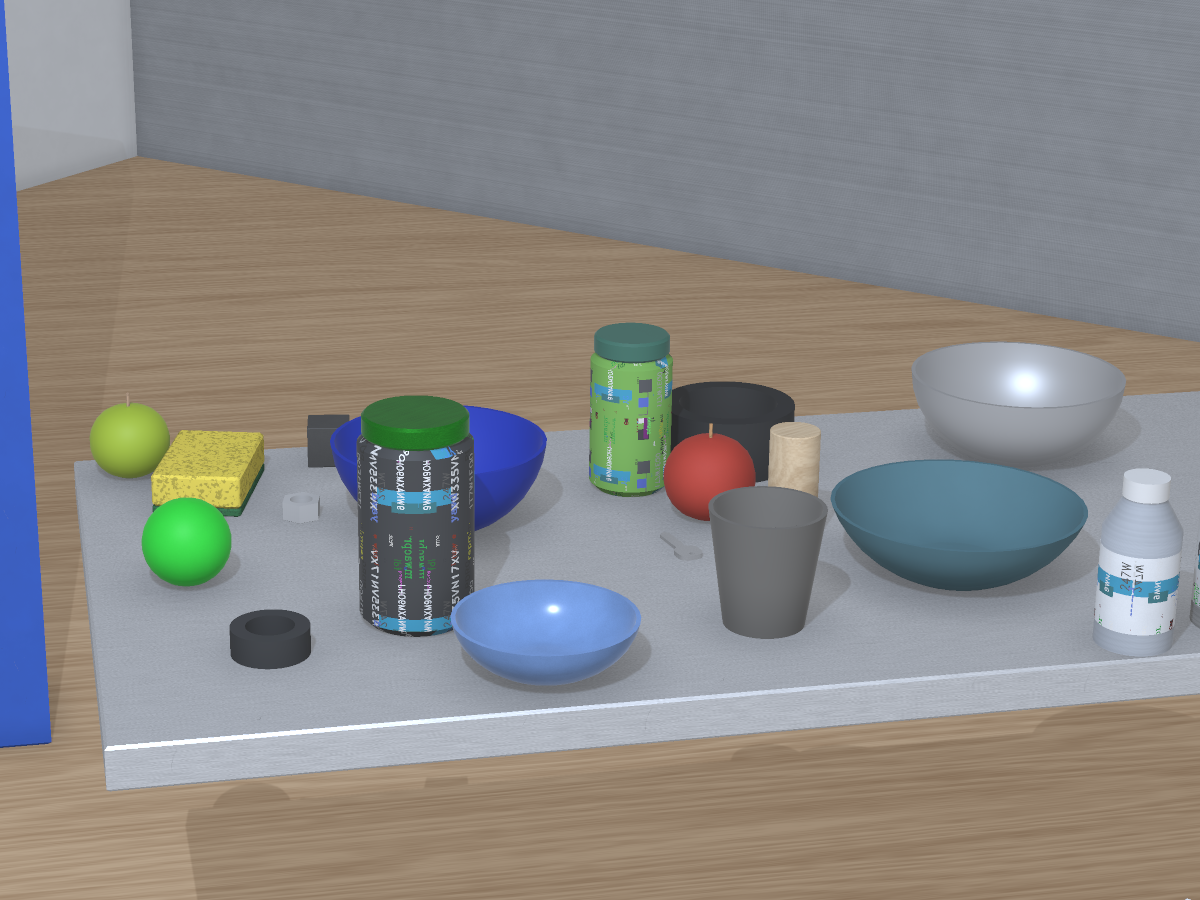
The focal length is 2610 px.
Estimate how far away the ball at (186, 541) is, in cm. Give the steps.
True size ~ 5.9 cm
Endpoints: (155, 573), (218, 510)
Size in pixels = sqrt((218 - 155)**2 + (573 - 510)**2) = 89 px
Distance from the camera = focal length * true size / size in pixels = 2610 * 5.9 / 89 = 173.0 cm
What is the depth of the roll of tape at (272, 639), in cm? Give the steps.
True size ~ 5.1 cm
Endpoints: (230, 639), (310, 639)
Size in pixels = 310 - 230 = 80 px
Distance from the camera = focal length * true size / size in pixels = 2610 * 5.1 / 80 = 166.4 cm
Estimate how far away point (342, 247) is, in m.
5.076
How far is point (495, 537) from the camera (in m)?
1.872
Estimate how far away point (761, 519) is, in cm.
174.7
